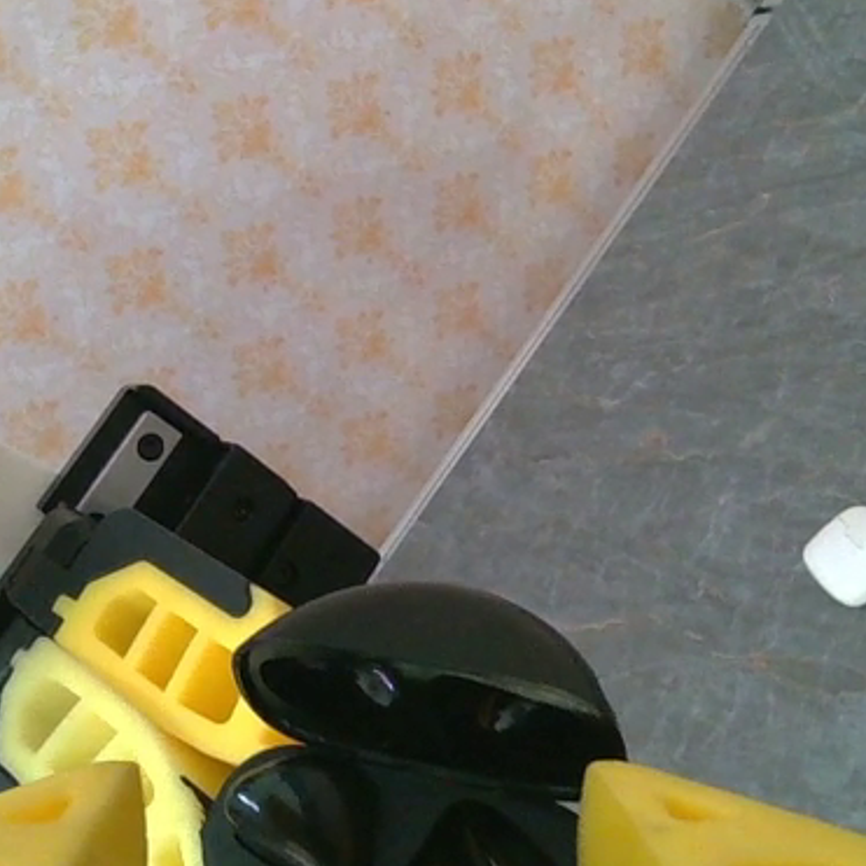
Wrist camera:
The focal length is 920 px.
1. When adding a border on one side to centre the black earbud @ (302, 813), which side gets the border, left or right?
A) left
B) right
A
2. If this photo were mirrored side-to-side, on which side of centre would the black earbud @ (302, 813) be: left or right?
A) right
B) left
A
